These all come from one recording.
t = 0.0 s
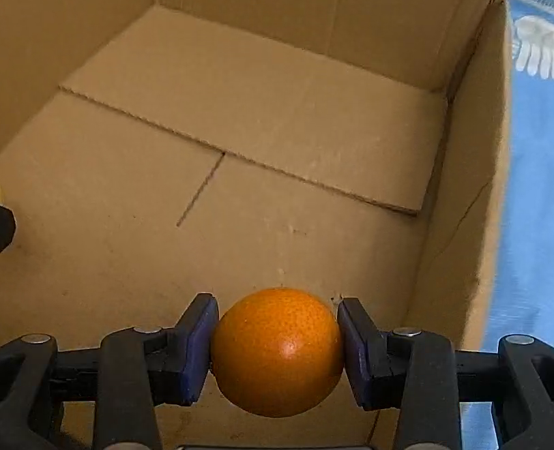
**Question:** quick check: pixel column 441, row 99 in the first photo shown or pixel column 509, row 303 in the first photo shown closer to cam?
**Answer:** pixel column 509, row 303 in the first photo shown

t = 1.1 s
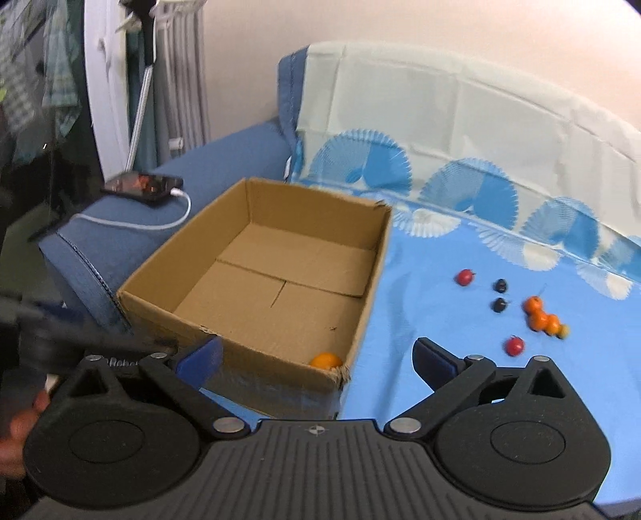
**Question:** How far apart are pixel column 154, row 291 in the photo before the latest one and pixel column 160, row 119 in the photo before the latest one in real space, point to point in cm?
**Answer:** around 12.5 centimetres

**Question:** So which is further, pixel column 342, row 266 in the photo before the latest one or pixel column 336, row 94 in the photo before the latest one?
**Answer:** pixel column 336, row 94 in the photo before the latest one

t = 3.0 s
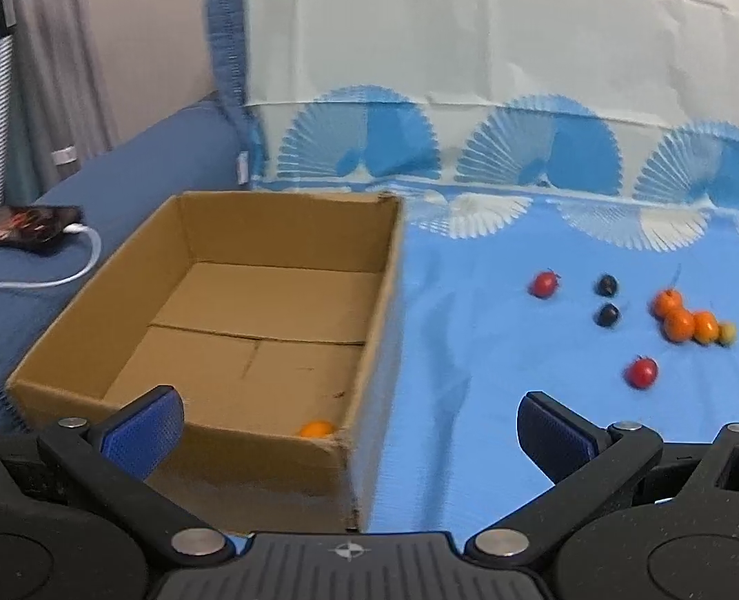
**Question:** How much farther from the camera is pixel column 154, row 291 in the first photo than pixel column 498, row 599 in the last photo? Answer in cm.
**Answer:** 20.5 centimetres

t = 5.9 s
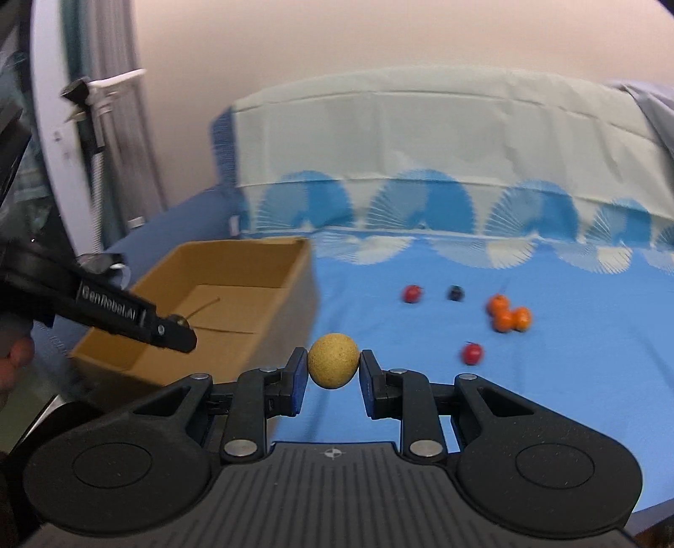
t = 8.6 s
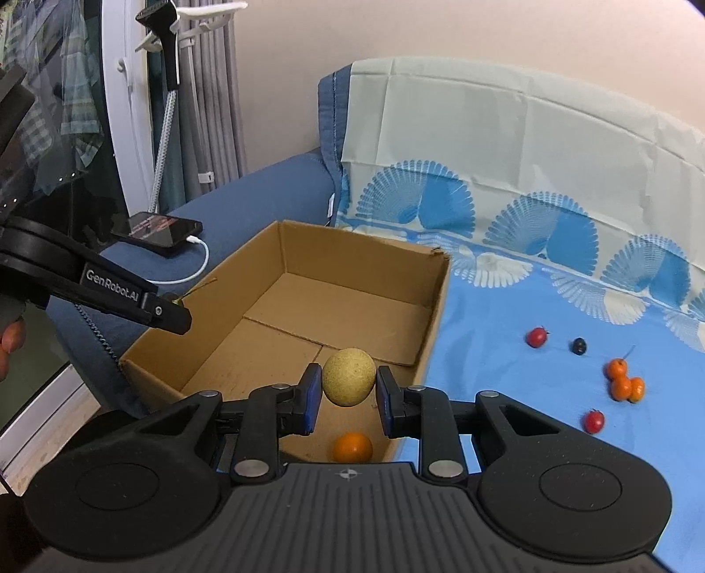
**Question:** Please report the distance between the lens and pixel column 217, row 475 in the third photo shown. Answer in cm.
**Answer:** around 32.8 centimetres

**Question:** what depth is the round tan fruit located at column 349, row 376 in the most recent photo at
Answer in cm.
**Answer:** around 12.7 centimetres

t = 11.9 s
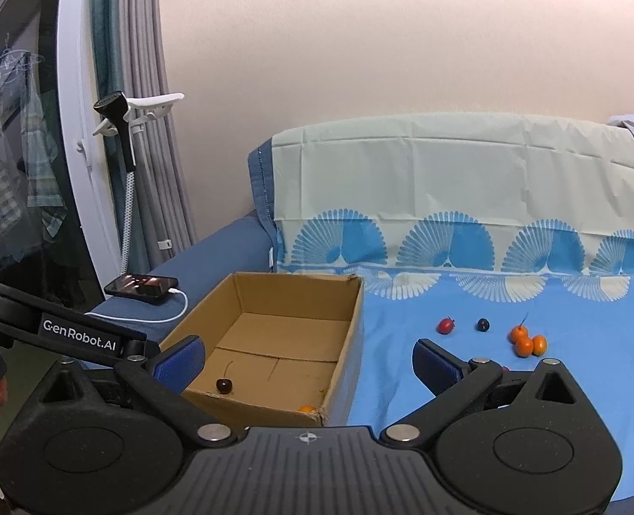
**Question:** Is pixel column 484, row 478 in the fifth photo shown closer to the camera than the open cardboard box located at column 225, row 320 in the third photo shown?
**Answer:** yes

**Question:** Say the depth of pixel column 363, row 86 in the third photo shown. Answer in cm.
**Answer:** around 75.7 centimetres

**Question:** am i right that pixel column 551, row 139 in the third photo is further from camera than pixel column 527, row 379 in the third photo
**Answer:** yes

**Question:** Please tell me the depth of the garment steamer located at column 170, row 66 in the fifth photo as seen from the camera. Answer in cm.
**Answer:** around 57.3 centimetres

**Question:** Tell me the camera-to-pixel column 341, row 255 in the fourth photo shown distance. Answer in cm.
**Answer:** around 71.3 centimetres

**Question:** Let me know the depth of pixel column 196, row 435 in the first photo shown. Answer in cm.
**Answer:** around 21.3 centimetres

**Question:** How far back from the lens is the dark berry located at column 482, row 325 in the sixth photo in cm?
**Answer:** around 56.8 centimetres

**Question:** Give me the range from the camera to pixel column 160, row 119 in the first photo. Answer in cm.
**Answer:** around 32.3 centimetres

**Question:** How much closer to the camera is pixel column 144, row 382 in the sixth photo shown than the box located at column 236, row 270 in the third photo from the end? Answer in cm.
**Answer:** 51.9 centimetres

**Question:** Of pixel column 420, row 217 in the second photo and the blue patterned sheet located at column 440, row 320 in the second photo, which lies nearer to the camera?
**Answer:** the blue patterned sheet located at column 440, row 320 in the second photo

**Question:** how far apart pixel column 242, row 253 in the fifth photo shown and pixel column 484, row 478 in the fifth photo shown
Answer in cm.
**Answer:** around 44.0 centimetres

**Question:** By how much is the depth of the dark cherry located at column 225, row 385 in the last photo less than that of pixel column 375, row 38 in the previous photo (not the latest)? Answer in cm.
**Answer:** 21.3 centimetres

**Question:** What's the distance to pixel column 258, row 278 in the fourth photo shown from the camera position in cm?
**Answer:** around 58.9 centimetres

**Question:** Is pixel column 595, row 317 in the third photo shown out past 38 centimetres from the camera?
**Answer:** yes

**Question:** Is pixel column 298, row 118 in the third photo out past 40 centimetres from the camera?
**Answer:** yes

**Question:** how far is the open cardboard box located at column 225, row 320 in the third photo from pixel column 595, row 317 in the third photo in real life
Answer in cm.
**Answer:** around 41.5 centimetres

